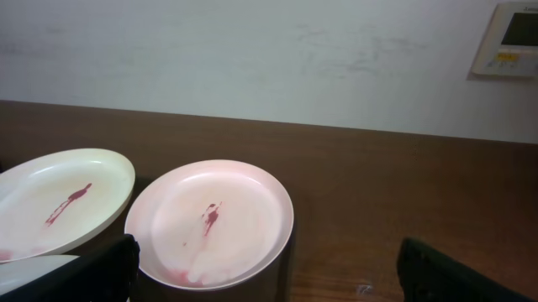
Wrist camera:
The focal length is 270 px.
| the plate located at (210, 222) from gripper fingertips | 24 cm |
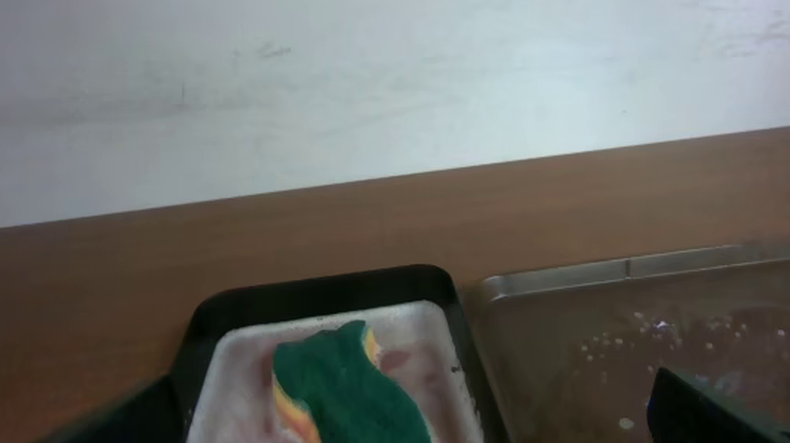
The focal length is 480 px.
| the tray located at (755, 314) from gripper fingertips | 37 cm |
